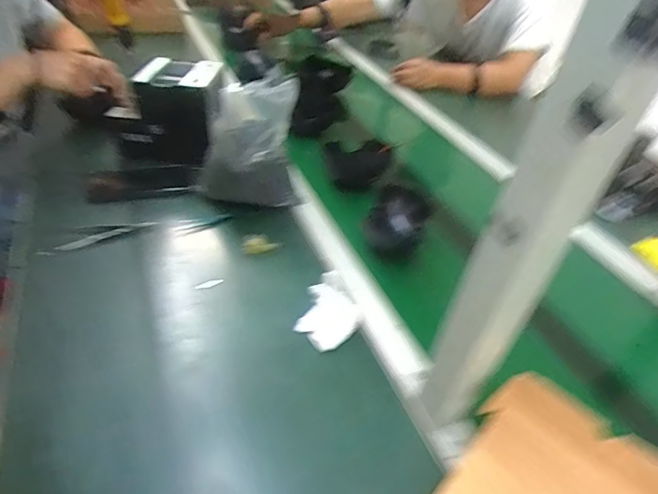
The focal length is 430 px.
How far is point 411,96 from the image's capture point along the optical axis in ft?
4.194

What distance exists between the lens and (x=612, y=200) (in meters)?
0.817

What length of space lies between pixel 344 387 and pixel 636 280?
51.7 centimetres

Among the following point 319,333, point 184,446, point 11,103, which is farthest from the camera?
point 11,103

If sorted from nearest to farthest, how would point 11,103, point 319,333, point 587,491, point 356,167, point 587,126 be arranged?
point 587,126 → point 587,491 → point 319,333 → point 356,167 → point 11,103

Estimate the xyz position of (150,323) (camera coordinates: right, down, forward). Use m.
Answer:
(-0.216, 0.093, 0.521)

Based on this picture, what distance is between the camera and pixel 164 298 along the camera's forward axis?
54.6 cm

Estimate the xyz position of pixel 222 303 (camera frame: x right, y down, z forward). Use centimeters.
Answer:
(-13.7, 7.2, 55.2)

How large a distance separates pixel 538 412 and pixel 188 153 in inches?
25.50

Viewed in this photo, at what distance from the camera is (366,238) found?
67.5 cm

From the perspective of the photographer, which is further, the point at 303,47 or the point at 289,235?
the point at 303,47

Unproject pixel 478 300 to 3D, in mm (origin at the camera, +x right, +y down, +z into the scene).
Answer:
(118, 42, 341)

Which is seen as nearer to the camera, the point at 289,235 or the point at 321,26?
the point at 289,235

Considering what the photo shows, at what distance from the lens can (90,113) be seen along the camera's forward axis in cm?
79.5

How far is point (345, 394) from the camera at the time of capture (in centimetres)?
47.8

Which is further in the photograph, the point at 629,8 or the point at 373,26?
the point at 373,26

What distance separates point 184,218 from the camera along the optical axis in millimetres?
670

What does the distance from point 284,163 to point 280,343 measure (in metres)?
0.298

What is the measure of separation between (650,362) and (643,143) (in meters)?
0.468

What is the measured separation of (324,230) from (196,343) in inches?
10.47

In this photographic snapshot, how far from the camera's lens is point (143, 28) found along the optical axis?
1350mm

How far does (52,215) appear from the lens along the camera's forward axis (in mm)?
846

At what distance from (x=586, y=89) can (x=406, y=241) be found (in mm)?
436
